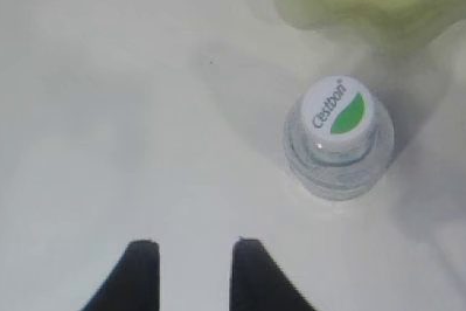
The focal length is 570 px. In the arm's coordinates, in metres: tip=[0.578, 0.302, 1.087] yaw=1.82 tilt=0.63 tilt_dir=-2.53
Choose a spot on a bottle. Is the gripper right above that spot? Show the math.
Bottle: at (339, 132)
Going straight down, the gripper lands at: (296, 267)
Offset right in the image: about 0.033 m
Offset up in the image: about 0.060 m
Image right, in the arm's axes = (cos(yaw), sin(yaw)) = (cos(1.82), sin(1.82)) = (-0.247, 0.969)
Image up, in the arm's axes = (-sin(yaw), cos(yaw)) = (-0.969, -0.247)
Move = offset right * image right + offset up * image up = 0.033 * (-0.247, 0.969) + 0.060 * (-0.969, -0.247) = (-0.066, 0.017) m
Target = tip + move = (0.578, 0.302) + (-0.066, 0.017) = (0.512, 0.319) m
Distance to move = sqrt((-0.066)^2 + 0.017^2) = 0.068 m
Lined up (within 0.02 m)? 0.068 >= 0.02, so no
